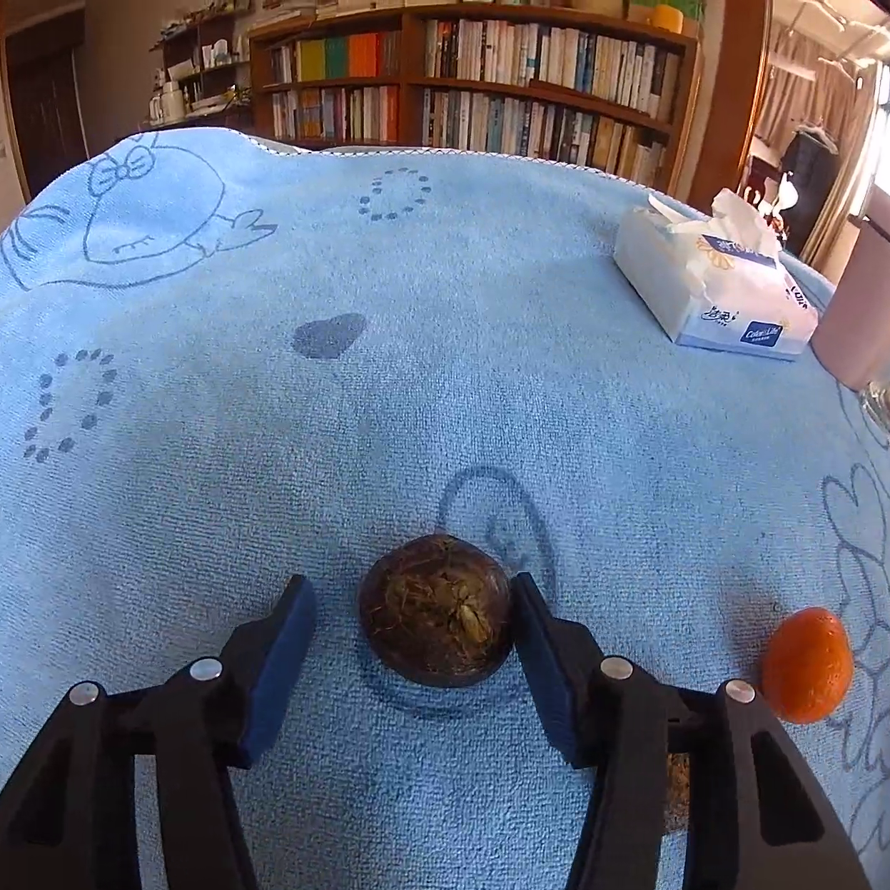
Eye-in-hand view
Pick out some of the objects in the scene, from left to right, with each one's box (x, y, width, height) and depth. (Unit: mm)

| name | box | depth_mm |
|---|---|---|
| dark brown round fruit | [358, 535, 154, 152] | 100 |
| white tissue box | [615, 208, 204, 152] | 174 |

